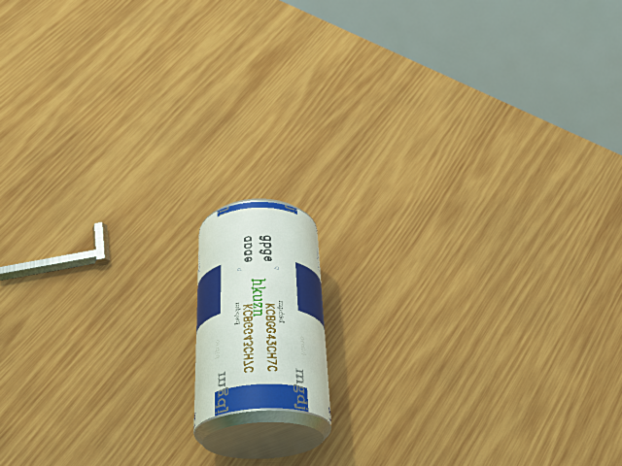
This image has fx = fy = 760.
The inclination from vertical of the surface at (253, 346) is 87°.
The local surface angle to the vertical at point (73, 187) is 90°.
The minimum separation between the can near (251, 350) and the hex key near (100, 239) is 6.3 cm.
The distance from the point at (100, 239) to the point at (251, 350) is 15.1 cm.
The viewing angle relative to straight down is 32°.
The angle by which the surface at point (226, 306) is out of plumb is 64°.
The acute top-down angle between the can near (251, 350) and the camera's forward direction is 2°.
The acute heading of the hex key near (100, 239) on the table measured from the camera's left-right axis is 12°.
